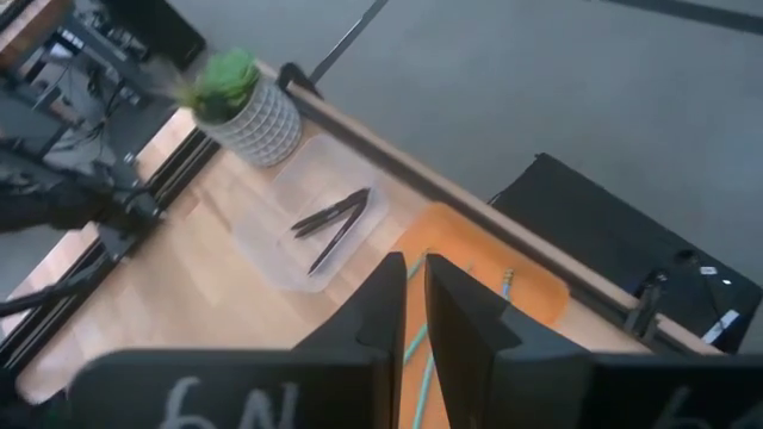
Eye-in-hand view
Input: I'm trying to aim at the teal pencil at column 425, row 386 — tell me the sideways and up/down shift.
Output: right by 1.6 inches, down by 11.3 inches
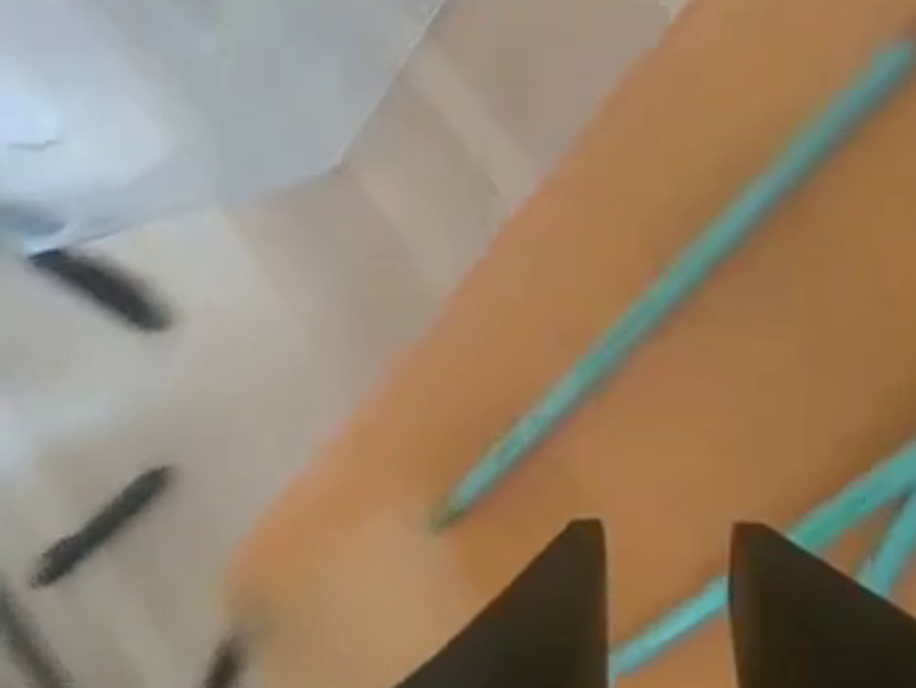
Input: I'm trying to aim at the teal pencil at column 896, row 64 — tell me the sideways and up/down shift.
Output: right by 1.9 inches, up by 2.5 inches
